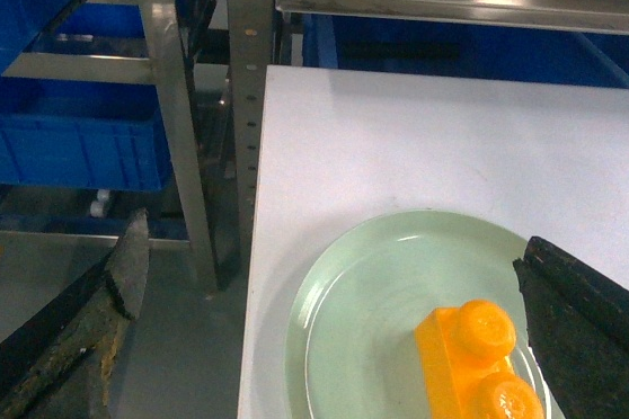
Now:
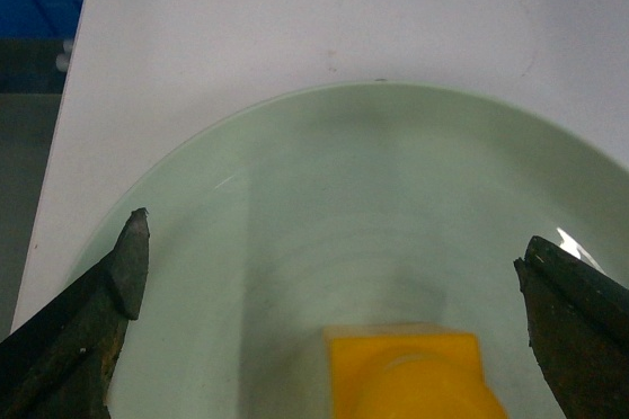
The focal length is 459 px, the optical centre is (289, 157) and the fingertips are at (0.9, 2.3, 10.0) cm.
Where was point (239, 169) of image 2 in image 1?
[362, 253]
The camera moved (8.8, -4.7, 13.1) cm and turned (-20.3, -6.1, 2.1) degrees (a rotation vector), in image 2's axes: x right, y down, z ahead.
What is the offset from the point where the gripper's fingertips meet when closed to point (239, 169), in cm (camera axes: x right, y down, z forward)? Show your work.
In image 1: (362, 253)
Lens distortion: small
Corrected for the turn = (362, 253) rotated by (20.3, 6.1, -2.1) degrees = (413, 85)
Parallax in x = 413 - 239 = 174 px
Pixels from centre = 413 - 289 = 124 px
Depth = (focal length · move right - pixels from centre · move ahead) / parallax = (459 · 8.8 - 124 · 13.1) / 174 = (4039.2 - 1624.4) / 174 = 2414.8 / 174 = 13.9 cm
Right of the camera = (x - centre x) · depth / focal length = (239 - 289) · 13.9 / 459 = -1.5 cm
Down from the camera = (y - centre y) · depth / focal length = (169 - 157) · 13.9 / 459 = 0.4 cm
Offset = (right, down, depth) - fingertips = (-1.5, 0.4, 13.9) - (0.9, 2.3, 10.0) = (-2.4, -1.9, 3.9) cm
Between the fingers? no
